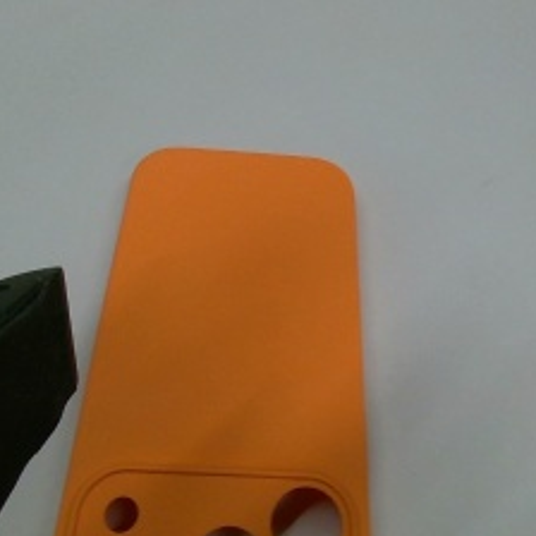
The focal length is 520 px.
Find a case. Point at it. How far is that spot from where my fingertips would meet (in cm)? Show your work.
Where the fingertips would meet: pixel (338, 296), depth ≈ 11.2 cm
Case: pixel (233, 348), depth ≈ 14.7 cm
Forward = object depth - fingertip depth = 14.7 - 11.2 = 3.5 cm
Right of the fingertips ≈ -2.6 cm
Down from the fingertips ≈ 1.5 cm
Straight-line distance = √(forward² + right² + down²) = √(3.5² + (-2.6)² + 1.5²) = 4.6 cm
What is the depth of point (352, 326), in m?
0.15
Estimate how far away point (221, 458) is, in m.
0.13
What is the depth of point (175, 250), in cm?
16.1
